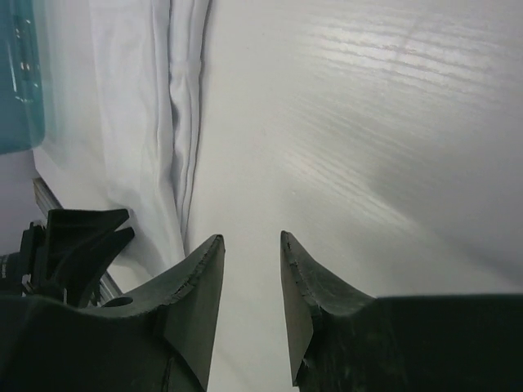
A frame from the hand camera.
Q: Which is closer to the camera if you compare the point at (479, 38) and the point at (236, 287)?
A: point at (479, 38)
Q: Say whether the point at (434, 182) is located less than 300 millimetres from the camera that shot this.
A: Yes
Q: Tell me how far into the scene the point at (126, 95) sits, measured from the camera. [mm]
A: 325
Q: Tell me the distance from the camera to the point at (154, 33). [mm]
A: 266
Q: Quick one: the point at (407, 201) or the point at (37, 153), which is farther out from the camera?
A: point at (37, 153)
Q: Not the pixel distance, the real one: how far is the point at (37, 153) from the point at (434, 182), in mm?
A: 817
Q: how far between the point at (236, 287) and the point at (407, 201)
[mm]
A: 170
Q: Distance of the point at (479, 38) relative to the point at (126, 95), in mm?
A: 303
